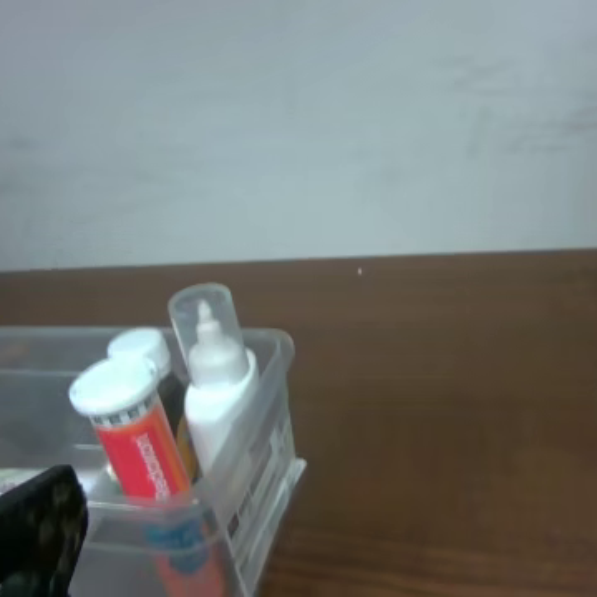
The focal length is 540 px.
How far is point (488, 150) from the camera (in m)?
0.583
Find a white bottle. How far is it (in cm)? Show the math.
Position in the image: (221, 362)
Opposite edges: (192, 380), (256, 372)
Size in the image = √((256 − 192)² + (380 − 372)²) = 64 px
True size ≈ 3.3 cm
Depth = focal length × true size / size in the image = 540 × 3.3 / 64 = 27.8 cm
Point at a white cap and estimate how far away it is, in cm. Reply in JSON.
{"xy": [113, 383], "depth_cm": 22.0}
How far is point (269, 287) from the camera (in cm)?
61.3
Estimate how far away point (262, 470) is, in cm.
28.1
